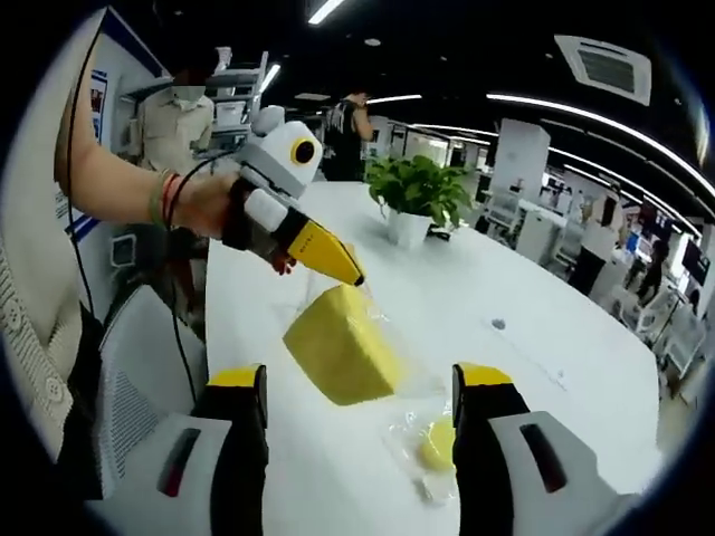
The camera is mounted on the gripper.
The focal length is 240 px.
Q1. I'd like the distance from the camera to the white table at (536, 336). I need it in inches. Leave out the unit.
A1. 17.9

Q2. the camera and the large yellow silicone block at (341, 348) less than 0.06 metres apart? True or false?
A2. false

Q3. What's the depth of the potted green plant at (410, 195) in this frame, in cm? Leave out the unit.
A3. 66.5

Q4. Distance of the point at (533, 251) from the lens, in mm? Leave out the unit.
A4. 2429

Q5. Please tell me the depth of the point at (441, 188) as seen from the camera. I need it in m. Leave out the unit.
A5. 0.695

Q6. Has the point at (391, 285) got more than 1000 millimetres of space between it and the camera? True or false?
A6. false

